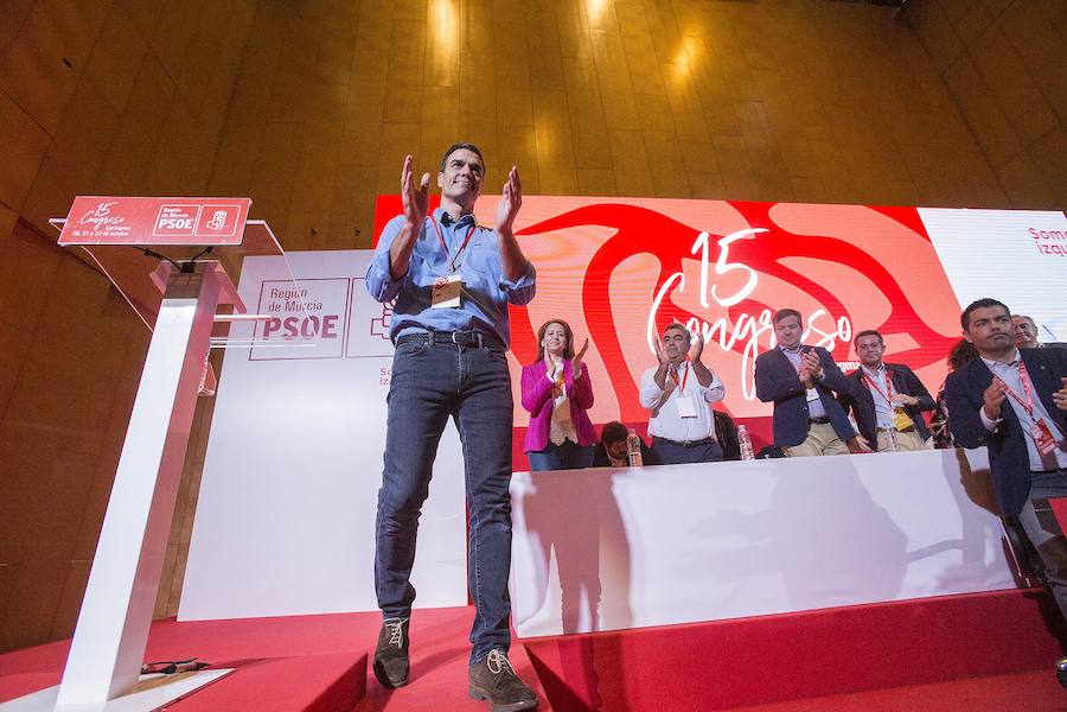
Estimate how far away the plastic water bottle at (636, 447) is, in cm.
300.0
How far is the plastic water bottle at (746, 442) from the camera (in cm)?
306.0
